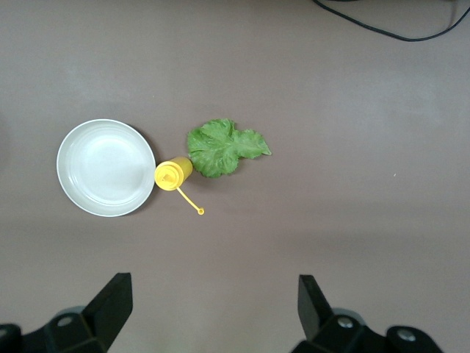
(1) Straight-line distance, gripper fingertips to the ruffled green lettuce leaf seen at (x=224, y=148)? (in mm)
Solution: ~434 mm
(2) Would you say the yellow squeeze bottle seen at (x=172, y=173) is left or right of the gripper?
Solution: left
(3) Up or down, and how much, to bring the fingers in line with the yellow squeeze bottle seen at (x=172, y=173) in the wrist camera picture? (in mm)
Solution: 32 mm up
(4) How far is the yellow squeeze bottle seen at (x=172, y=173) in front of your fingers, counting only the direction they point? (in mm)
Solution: ~292 mm
